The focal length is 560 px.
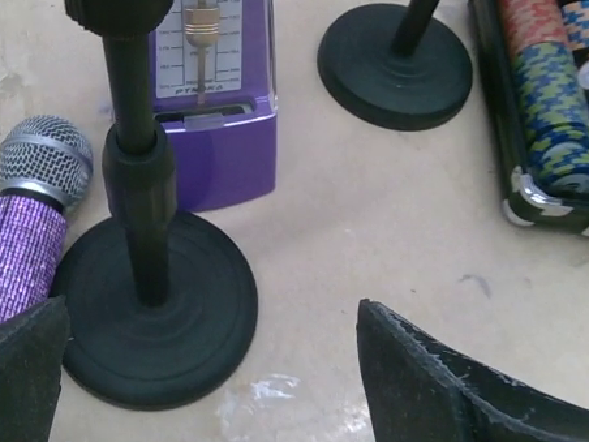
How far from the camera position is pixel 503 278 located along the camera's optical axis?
34.1 cm

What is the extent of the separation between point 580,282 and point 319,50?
0.224 metres

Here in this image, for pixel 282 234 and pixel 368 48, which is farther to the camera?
pixel 368 48

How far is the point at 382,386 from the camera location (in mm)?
126

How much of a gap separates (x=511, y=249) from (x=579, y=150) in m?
0.068

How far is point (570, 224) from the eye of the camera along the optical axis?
34.5cm

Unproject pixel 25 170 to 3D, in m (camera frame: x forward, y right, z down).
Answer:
(0.271, -0.136, -0.026)

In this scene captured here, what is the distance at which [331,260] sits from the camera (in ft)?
1.073

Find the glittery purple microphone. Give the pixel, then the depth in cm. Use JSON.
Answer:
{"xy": [13, 252], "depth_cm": 25.2}

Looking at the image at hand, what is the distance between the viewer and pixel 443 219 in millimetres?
354

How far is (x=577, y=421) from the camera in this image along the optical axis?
7.9 centimetres

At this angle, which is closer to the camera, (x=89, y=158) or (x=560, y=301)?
(x=89, y=158)

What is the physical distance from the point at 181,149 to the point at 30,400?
18.4 cm

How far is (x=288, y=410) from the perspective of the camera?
0.923ft

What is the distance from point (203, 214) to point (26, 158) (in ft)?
0.337

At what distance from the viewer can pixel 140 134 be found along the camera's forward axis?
158mm

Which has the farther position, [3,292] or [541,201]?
[541,201]

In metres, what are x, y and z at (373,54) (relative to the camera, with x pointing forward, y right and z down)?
(0.390, 0.053, -0.114)
